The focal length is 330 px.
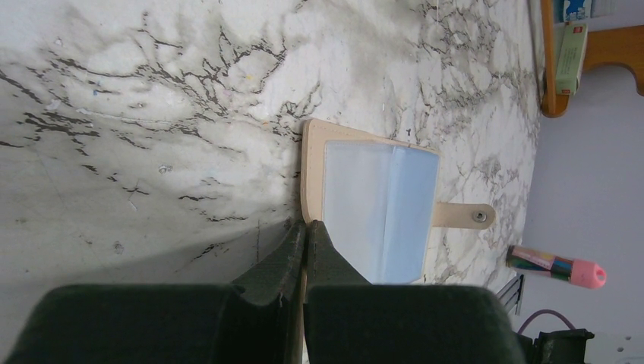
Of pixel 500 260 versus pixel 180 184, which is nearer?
pixel 180 184

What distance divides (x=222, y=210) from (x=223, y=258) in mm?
19

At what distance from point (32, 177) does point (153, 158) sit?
29 mm

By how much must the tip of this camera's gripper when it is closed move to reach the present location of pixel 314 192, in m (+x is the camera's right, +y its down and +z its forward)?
(0.002, -0.016, 0.004)

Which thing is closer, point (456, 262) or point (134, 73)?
point (134, 73)

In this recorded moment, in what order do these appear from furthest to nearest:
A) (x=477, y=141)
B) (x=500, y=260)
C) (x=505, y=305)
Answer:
(x=505, y=305), (x=500, y=260), (x=477, y=141)

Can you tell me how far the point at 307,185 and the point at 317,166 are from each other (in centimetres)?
1.1

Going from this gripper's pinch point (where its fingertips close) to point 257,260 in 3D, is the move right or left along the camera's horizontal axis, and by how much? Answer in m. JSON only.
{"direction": "left", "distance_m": 0.021}

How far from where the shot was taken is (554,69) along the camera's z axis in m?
0.540

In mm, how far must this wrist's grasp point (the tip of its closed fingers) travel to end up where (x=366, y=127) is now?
71

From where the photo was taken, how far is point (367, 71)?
7.06 inches

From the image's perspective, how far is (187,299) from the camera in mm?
33

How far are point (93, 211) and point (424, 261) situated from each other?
0.773 ft

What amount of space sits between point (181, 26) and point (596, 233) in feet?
2.589

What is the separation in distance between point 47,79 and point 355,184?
0.133 meters

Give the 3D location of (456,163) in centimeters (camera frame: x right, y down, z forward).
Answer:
(12.3, -2.1, 30.9)

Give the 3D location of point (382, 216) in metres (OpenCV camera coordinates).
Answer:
(0.036, 0.019, 0.206)

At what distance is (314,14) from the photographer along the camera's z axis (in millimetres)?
143

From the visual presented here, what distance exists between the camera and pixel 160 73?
0.098 m

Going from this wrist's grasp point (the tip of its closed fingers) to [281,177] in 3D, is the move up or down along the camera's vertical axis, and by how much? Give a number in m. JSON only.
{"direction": "up", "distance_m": 0.023}

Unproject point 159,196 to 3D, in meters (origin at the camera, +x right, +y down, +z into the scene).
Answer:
(-0.052, 0.003, 0.103)

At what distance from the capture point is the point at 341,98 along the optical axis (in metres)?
0.166

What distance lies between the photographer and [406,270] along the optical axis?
0.245 m

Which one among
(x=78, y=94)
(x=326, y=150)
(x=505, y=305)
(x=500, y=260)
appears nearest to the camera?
(x=78, y=94)

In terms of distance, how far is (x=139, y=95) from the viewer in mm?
95

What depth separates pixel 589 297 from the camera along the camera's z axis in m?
0.638

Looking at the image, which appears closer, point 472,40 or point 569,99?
point 472,40
